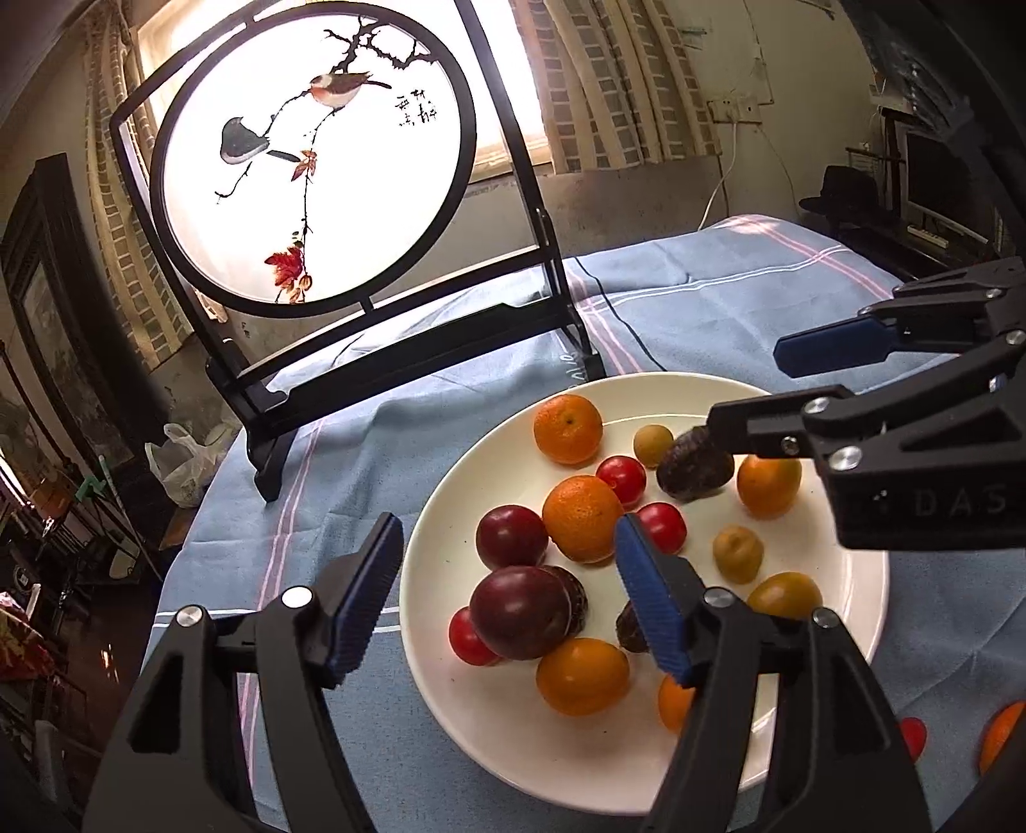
Operator: closer to camera: the orange at (582, 510) or the plastic bag at (183, 464)?
Robot: orange
Operator: Set the gripper width for the orange at (582, 510): how wide is it? (in millimeters) Roughly is fine. Leave out the unit.
Robot: 38
Operator: Tell me the distance between the camera and the red tomato at (664, 525). (in millimeters) Roughly is fine. Leave out the unit.
Robot: 177
